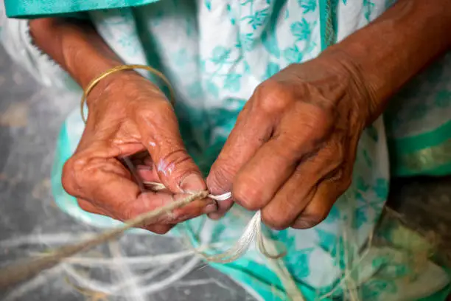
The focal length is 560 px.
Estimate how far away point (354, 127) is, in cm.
34.6
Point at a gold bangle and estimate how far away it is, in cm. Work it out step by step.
Location: (121, 68)
Endpoints: (83, 91), (163, 74)
Size in the image = √((163 - 83)² + (91 - 74)²) = 82 px
Physical size ≈ 5.7 cm
Depth = focal length · physical size / size in the image = 560 · 5.7 / 82 = 38.9 cm
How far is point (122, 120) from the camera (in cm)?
36.9
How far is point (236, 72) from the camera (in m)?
0.421
